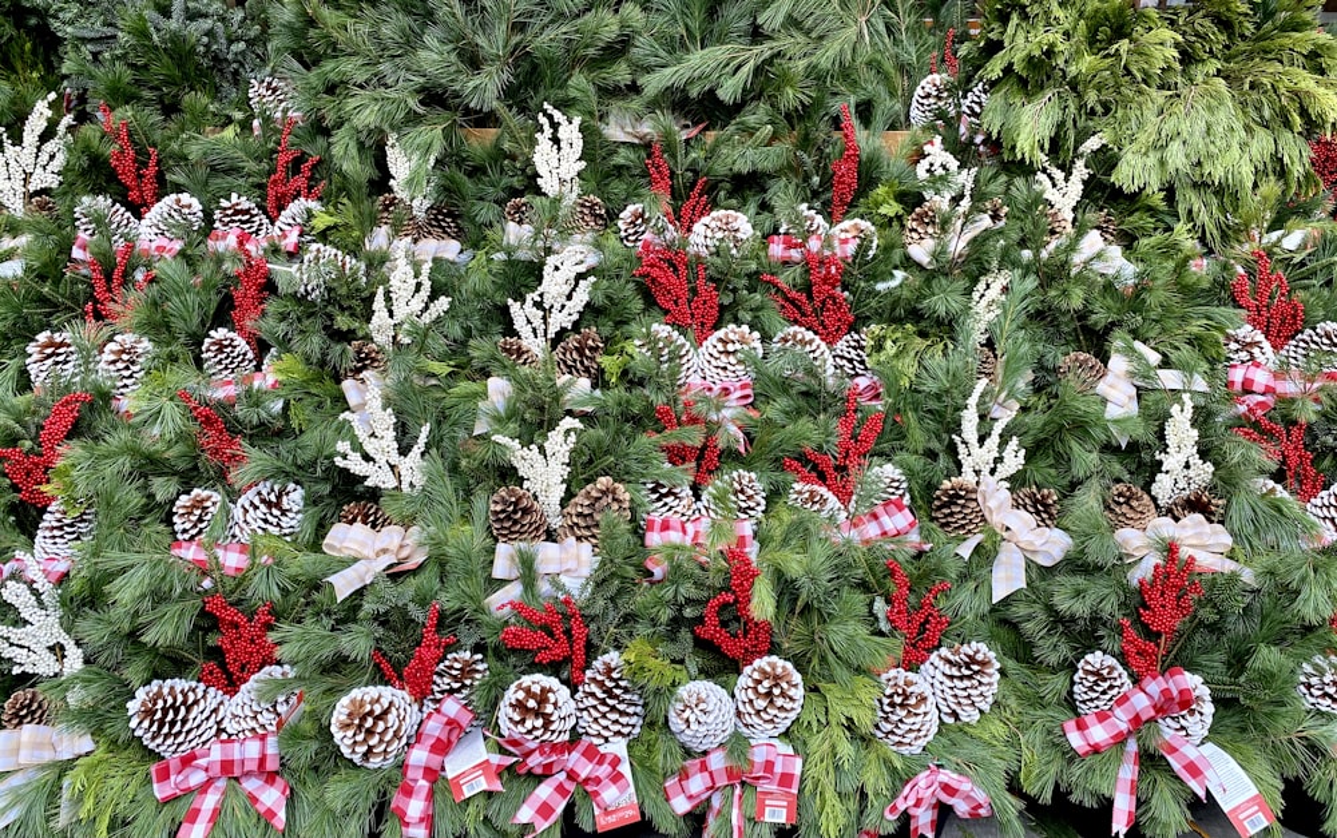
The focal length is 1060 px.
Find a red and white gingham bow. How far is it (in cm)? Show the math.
Pixel: (691, 537)
Edges: (646, 543), (752, 532)
Size in the image = sqrt((752 - 646)^2 + (543 - 532)^2) = 107 px
Physical size ≈ 12.4 cm
Distance from the camera = focal length * physical size / size in the image = 1060 * 12.4 / 107 = 122.8 cm
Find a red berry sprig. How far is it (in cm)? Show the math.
Pixel: (742, 604)
Edges: (734, 547), (740, 666)
Size in the image = sqrt((740 - 734)^2 + (666 - 547)^2) = 119 px
Physical size ≈ 13.1 cm
Distance from the camera = focal length * physical size / size in the image = 1060 * 13.1 / 119 = 116.7 cm
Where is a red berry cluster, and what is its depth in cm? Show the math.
Pixel: (1161, 612)
Edges: (1137, 674), (1178, 544)
Size in the image = sqrt((1178 - 1137)^2 + (674 - 544)^2) = 136 px
Physical size ≈ 14.9 cm
Distance from the camera = focal length * physical size / size in the image = 1060 * 14.9 / 136 = 116.1 cm
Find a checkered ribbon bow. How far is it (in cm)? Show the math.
Pixel: (1014, 540)
Edges: (980, 480), (1024, 586)
Size in the image = sqrt((1024 - 980)^2 + (586 - 480)^2) = 115 px
Physical size ≈ 13.3 cm
Distance from the camera = focal length * physical size / size in the image = 1060 * 13.3 / 115 = 122.6 cm
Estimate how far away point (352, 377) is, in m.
1.38
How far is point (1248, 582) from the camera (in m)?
1.20
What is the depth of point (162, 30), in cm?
167.9
